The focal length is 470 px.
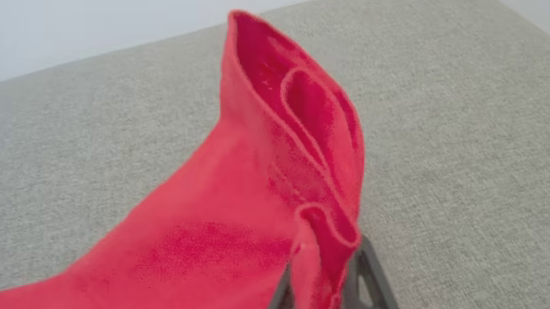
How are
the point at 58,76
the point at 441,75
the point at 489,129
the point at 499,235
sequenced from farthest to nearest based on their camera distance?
1. the point at 58,76
2. the point at 441,75
3. the point at 489,129
4. the point at 499,235

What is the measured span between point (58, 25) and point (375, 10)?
333 mm

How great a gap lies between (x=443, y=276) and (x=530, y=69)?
165 millimetres

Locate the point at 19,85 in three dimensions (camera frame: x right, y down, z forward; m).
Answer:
(-0.183, -0.048, 0.381)

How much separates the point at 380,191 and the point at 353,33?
15.9 cm

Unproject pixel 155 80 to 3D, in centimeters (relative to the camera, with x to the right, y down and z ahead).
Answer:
(-7.5, -4.6, 32.8)

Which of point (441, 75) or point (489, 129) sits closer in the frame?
point (489, 129)

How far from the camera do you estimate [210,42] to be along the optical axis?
0.364 meters

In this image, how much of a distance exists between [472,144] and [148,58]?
237 mm

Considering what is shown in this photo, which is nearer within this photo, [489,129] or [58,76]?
[489,129]

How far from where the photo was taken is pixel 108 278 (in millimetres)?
188

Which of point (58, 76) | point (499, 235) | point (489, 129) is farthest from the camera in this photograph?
point (58, 76)

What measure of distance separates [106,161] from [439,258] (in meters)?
0.179

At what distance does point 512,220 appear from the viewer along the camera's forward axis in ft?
0.606

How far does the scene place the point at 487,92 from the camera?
256mm

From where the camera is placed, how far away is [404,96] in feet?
0.863

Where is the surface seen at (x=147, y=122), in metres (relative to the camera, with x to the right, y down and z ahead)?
(-0.071, -0.017, 0.287)

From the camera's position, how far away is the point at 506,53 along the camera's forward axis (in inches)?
11.33

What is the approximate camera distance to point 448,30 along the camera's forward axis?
1.045ft

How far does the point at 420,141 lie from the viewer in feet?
0.758

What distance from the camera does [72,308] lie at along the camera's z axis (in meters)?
0.186

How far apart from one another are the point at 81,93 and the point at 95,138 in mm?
66
